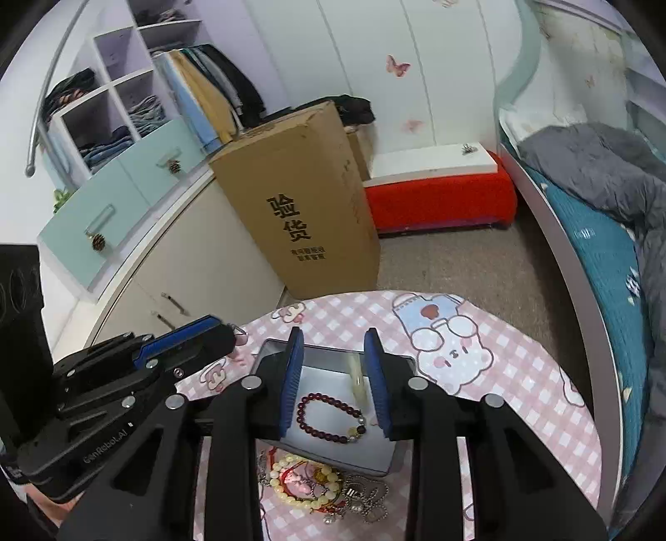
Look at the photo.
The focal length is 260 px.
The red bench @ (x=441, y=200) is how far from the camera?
111.4 cm
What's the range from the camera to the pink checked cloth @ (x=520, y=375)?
18.0 cm
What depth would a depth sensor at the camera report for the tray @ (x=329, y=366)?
24.6 cm
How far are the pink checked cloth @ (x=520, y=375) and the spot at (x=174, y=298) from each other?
85.9 cm
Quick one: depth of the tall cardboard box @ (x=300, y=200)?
87.5 cm
